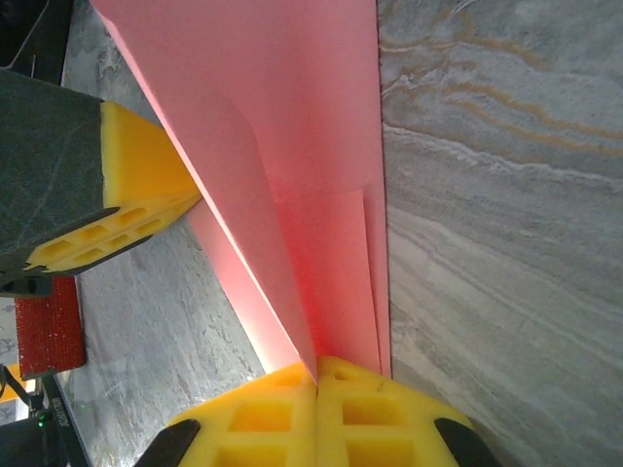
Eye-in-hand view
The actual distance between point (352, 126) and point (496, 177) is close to 36 mm.
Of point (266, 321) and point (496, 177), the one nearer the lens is point (496, 177).
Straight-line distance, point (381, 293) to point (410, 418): 29 mm.
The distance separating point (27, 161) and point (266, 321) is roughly 83 mm.
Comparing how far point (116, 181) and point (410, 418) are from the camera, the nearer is point (410, 418).
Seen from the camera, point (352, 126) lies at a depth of 91 mm.
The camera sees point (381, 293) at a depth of 86 mm.
